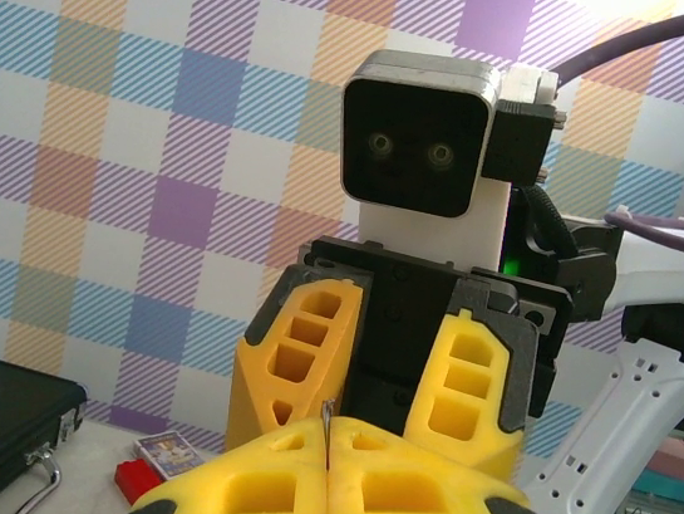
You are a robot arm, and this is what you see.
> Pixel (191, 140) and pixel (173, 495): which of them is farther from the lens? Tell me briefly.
Given pixel (191, 140) and pixel (173, 495), the farther one from the lens is pixel (191, 140).
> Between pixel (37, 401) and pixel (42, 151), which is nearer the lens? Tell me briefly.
Depth-wise, of pixel (42, 151) and pixel (37, 401), the nearer is pixel (37, 401).
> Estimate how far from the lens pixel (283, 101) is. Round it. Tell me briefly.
From the viewpoint of this photo, pixel (283, 101) is 26 inches away.
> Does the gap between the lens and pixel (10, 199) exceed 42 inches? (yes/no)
No.
